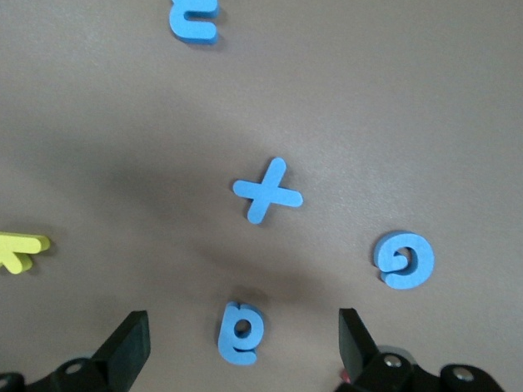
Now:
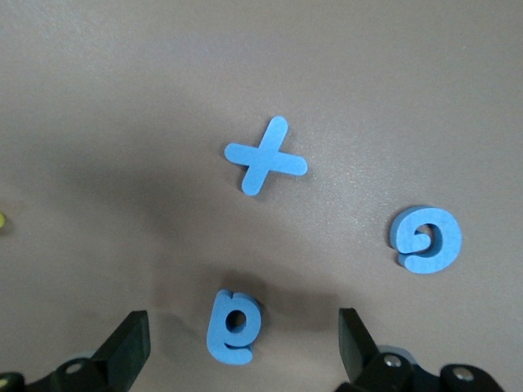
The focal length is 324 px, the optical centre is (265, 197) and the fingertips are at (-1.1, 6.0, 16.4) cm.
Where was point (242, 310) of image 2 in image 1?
[247, 319]
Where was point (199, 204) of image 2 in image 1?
[211, 230]
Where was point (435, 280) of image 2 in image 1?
[412, 294]
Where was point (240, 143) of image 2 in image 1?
[246, 180]
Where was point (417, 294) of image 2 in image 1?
[397, 306]
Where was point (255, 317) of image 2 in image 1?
[258, 325]
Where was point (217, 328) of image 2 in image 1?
[227, 334]
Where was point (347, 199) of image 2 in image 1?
[337, 225]
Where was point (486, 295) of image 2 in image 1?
[457, 307]
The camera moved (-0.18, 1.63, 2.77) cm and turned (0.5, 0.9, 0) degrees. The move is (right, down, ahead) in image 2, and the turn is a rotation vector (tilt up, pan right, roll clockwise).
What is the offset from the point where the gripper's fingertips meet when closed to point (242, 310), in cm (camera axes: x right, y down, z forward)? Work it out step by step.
In image 1: (247, 319)
Lens distortion: small
Without the rotation = (247, 319) rotated by (-0.5, -0.9, 0) degrees = (242, 322)
Disparity in y = 322 - 310 = 12 px
Pixels from centre = 322 - 197 = 125 px
Depth = (focal length * move down - pixels from centre * move ahead) / disparity = (324 * 1.63 - 125 * 2.77) / 12 = (528.12 - 346.25) / 12 = 181.87 / 12 = 15.2 cm
Right of the camera = (x - centre x) * depth / focal length = (242 - 265) * 15.2 / 324 = -1.1 cm
Down from the camera = (y - centre y) * depth / focal length = (310 - 197) * 15.2 / 324 = 5.3 cm
From the fingertips = (right, down, depth) - fingertips = (-1.1, 5.3, 15.2) - (-1.1, 6.0, 16.4) = (0.0, -0.7, -1.2) cm
If I closed now, would that point be between the fingertips? yes
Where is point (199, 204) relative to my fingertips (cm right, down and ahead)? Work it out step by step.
In image 1: (211, 230)
Lens distortion: small
Without the rotation = (211, 230) rotated by (-0.5, -0.9, 0) degrees = (206, 233)
Disparity in y = 233 - 204 = 29 px
Pixels from centre = 233 - 197 = 36 px
Depth = (focal length * move down - pixels from centre * move ahead) / disparity = (324 * 1.63 - 36 * 2.77) / 29 = (528.12 - 99.72) / 29 = 428.4 / 29 = 14.8 cm
Right of the camera = (x - centre x) * depth / focal length = (199 - 265) * 14.8 / 324 = -3.0 cm
Down from the camera = (y - centre y) * depth / focal length = (204 - 197) * 14.8 / 324 = 0.3 cm
From the fingertips = (right, down, depth) - fingertips = (-3.0, 0.3, 14.8) - (-1.1, 6.0, 16.4) = (-1.9, -5.7, -1.6) cm
If I closed now, would that point be between the fingertips? no
